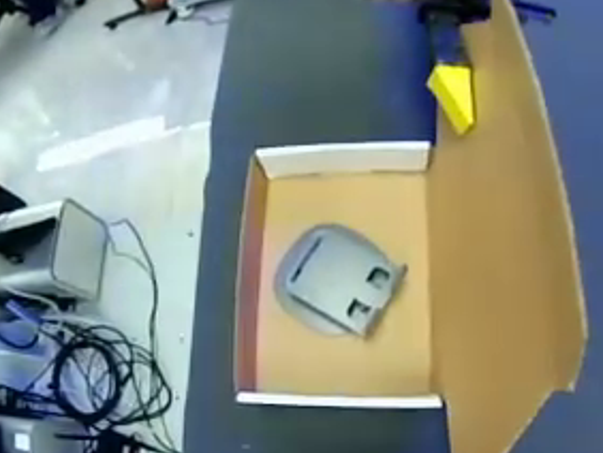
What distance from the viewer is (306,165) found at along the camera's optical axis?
0.375 m

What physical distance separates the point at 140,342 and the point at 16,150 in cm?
121.6

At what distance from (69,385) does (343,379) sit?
3.374ft

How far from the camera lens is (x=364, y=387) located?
0.314 m

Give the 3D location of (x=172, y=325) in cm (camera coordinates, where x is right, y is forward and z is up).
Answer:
(-32.8, 107.2, -23.7)

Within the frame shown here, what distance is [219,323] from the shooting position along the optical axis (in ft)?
1.187

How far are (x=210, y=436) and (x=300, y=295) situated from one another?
0.135 meters

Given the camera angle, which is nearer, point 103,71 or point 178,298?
point 178,298

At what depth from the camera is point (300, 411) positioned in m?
0.318

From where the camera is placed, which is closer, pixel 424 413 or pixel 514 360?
pixel 514 360

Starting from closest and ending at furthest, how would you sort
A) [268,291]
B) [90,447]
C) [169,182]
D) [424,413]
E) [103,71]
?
[424,413] < [268,291] < [90,447] < [169,182] < [103,71]

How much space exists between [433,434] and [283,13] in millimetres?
471

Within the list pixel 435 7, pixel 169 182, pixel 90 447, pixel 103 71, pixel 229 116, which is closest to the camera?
pixel 435 7

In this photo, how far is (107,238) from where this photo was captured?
3.965 ft

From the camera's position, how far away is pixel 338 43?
0.456 meters

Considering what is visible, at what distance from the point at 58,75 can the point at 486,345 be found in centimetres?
215.8

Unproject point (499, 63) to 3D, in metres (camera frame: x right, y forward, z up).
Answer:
(0.094, 0.199, 0.086)

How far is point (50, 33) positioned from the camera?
2.011 m

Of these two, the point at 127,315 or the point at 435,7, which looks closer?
the point at 435,7

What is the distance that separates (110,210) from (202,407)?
3.884ft

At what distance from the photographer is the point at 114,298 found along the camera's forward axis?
1.134 meters

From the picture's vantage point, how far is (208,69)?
5.056ft

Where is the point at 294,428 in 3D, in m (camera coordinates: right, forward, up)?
(-0.008, 0.314, -0.151)
